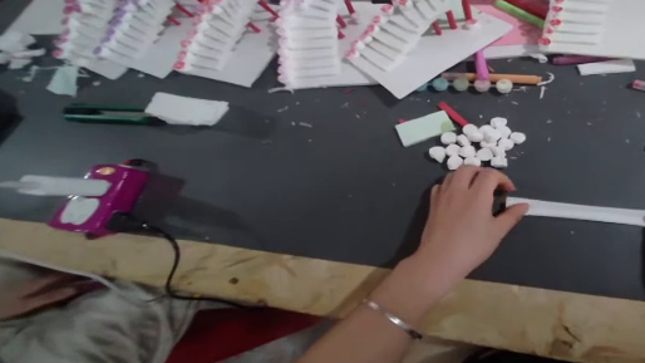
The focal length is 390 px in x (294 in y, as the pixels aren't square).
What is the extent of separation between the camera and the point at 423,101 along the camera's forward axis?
1.499 feet

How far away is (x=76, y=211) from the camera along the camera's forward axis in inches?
22.23

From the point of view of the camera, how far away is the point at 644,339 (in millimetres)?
295

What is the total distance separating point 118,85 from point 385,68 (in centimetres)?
40.4

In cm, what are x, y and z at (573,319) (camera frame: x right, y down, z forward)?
(21.9, 16.7, 32.7)

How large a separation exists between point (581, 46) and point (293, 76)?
368 millimetres

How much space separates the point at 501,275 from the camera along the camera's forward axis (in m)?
0.362

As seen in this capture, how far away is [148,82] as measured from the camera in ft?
2.153

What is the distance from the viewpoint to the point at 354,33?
0.531 meters

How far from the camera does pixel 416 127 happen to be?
447 mm

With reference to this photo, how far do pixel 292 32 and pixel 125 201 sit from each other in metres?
0.331

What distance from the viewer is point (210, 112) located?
21.90 inches

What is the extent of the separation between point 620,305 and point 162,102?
22.87 inches

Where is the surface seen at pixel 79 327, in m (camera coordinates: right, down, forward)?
(-0.317, 0.265, 0.758)

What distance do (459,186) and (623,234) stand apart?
0.171m

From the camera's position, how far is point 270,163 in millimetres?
519

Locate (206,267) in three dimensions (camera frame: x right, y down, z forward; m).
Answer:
(-0.111, 0.115, 0.506)
